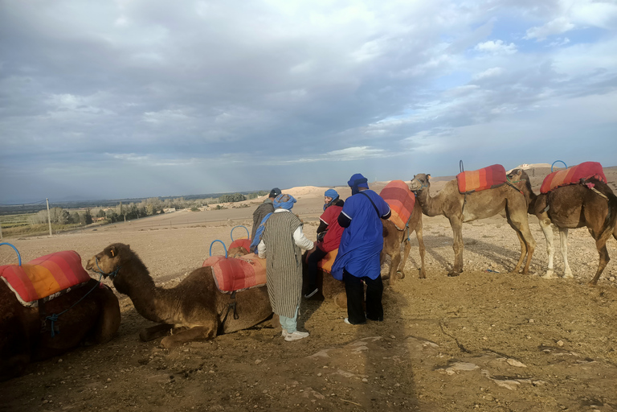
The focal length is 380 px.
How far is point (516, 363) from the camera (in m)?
4.191
